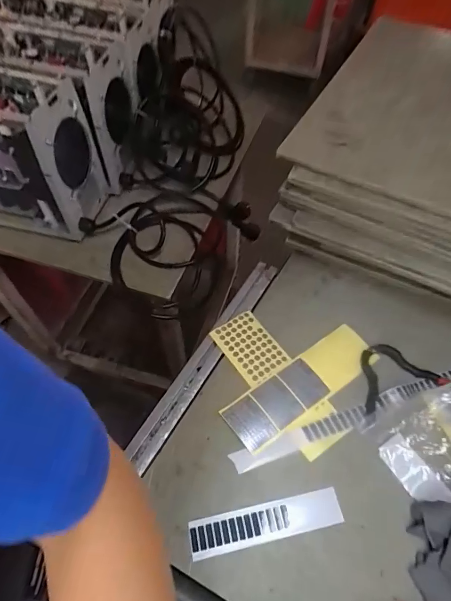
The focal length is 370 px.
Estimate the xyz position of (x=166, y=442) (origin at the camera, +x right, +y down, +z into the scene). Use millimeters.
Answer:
(-83, 206, 508)

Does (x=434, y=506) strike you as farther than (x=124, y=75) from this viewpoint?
No

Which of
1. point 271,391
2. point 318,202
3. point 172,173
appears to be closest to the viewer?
point 271,391

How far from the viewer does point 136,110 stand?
2.743 ft

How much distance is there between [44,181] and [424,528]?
77.3 cm

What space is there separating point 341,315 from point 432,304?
6.49 inches

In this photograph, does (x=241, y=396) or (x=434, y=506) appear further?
(x=241, y=396)

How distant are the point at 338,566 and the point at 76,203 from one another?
2.424 feet

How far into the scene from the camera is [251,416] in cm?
52.6

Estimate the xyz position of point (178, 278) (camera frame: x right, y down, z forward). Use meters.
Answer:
(-0.091, -0.038, 0.740)

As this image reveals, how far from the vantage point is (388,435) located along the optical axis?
492 mm

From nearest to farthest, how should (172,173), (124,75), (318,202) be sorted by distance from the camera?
(318,202) < (124,75) < (172,173)

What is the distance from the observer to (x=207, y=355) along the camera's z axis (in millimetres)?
597

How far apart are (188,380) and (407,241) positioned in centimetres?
41.2

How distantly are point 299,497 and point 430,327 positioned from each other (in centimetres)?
42.2

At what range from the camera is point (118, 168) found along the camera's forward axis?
0.835 meters

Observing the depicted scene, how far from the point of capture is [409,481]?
1.529 feet

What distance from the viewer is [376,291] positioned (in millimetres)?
683

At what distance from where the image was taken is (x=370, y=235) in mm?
598

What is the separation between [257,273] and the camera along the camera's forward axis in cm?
71.0

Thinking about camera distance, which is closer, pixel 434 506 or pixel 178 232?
pixel 434 506

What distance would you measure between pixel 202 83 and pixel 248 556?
105.9 cm

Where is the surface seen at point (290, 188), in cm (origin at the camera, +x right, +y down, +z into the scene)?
(11.0, -17.9, 62.9)
